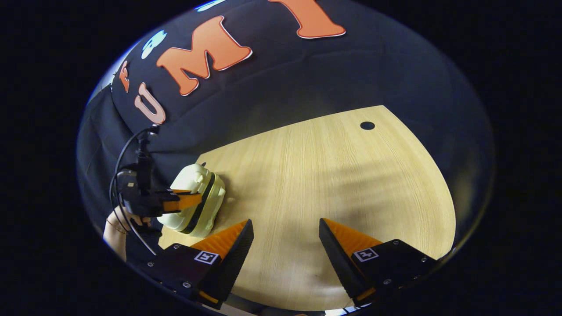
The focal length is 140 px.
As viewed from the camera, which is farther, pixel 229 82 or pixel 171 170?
pixel 171 170

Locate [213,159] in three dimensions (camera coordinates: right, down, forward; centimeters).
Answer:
(-37.7, -1.8, 71.6)

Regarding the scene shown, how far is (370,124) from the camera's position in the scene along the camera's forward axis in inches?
16.02

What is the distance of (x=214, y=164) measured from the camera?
66.9 centimetres

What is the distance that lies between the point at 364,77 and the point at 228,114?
1.876ft

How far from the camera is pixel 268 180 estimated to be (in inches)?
17.22

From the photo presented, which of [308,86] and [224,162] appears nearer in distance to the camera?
[308,86]

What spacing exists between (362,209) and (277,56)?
53.1 centimetres

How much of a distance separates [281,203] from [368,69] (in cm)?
57.7

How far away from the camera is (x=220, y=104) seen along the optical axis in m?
0.500

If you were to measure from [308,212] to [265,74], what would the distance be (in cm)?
48.8

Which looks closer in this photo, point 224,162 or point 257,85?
point 257,85

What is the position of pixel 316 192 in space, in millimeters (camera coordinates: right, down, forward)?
(87, 85, 336)

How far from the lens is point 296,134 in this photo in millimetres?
545

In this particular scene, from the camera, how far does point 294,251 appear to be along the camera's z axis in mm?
249

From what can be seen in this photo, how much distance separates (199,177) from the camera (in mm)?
355

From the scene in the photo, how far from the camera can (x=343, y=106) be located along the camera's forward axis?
48.1 centimetres

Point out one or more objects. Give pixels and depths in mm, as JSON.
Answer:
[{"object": "pale wooden table", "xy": [333, 175], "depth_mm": 347}]
